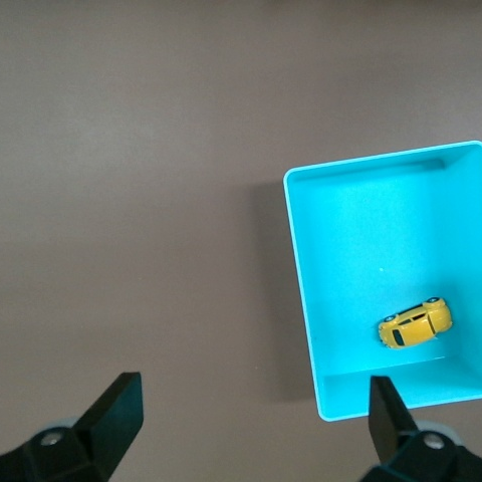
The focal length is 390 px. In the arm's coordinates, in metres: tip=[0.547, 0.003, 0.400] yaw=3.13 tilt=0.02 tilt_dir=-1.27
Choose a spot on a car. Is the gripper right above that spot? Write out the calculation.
Car: pixel (415, 322)
Where the gripper would land: (276, 256)
Error right in the image ~ 0.195 m
Error up in the image ~ -0.093 m
Image right, in the arm's axes = (cos(yaw), sin(yaw)) = (cos(3.13), sin(3.13)) = (-1.000, 0.012)
Image up, in the arm's axes = (-sin(yaw), cos(yaw)) = (-0.012, -1.000)
Move = error right * image right + error up * image up = 0.195 * (-1.000, 0.012) + (-0.093) * (-0.012, -1.000) = (-0.194, 0.095) m
New position = tip + move = (0.547, 0.003) + (-0.194, 0.095) = (0.353, 0.098) m
Distance to move = sqrt((-0.194)**2 + 0.095**2) = 0.216 m
Lined up (within 0.02 m)? 0.216 >= 0.02, so no
